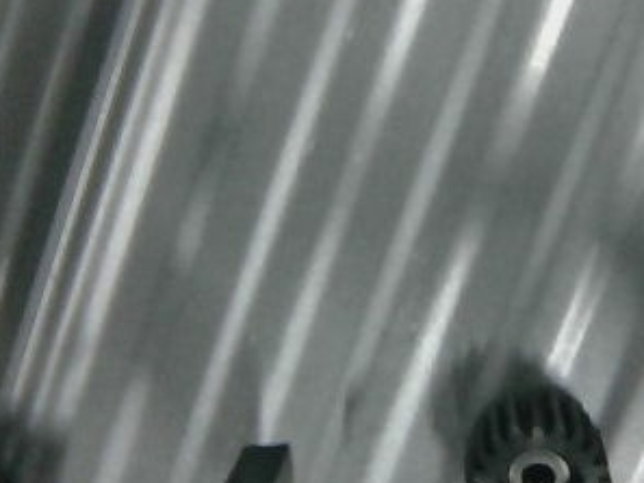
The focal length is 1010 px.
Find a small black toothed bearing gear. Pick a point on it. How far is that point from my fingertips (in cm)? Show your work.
Where the fingertips would meet: pixel (549, 477), depth ≈ 16.0 cm
Small black toothed bearing gear: pixel (536, 451), depth ≈ 14.8 cm
Ahead = object depth − fingertip depth = 14.8 − 16.0 = -1.2 cm
Right of the fingertips ≈ -0.3 cm
Down from the fingertips ≈ -0.8 cm
Distance = √(ahead² + right² + down²) = √((-1.2)² + (-0.3)² + (-0.8)²) = 1.5 cm
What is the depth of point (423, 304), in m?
0.155
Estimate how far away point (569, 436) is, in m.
0.148
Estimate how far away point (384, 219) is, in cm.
15.3
